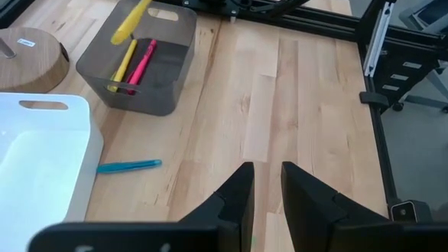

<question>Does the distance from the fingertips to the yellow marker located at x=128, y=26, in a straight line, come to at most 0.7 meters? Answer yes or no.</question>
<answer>Yes.</answer>
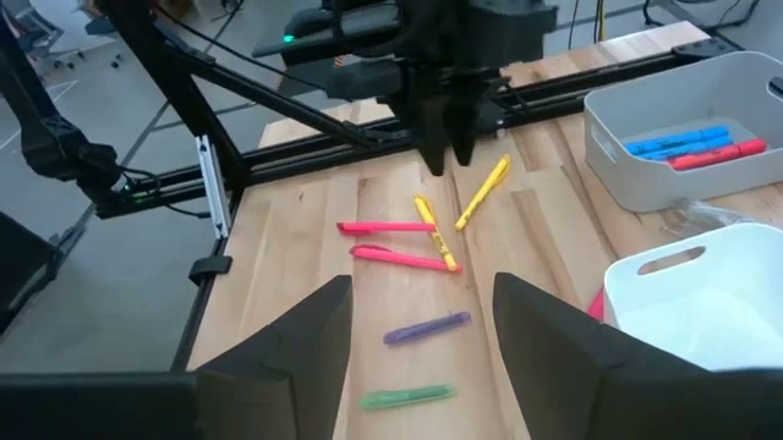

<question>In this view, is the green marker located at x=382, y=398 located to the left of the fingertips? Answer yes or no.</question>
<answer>Yes.</answer>
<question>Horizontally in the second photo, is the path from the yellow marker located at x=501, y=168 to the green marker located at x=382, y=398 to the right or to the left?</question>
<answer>Left.</answer>
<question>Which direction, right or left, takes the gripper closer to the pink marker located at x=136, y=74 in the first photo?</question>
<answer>Left.</answer>
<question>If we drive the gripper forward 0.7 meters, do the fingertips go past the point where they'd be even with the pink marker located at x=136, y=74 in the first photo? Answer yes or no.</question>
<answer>Yes.</answer>
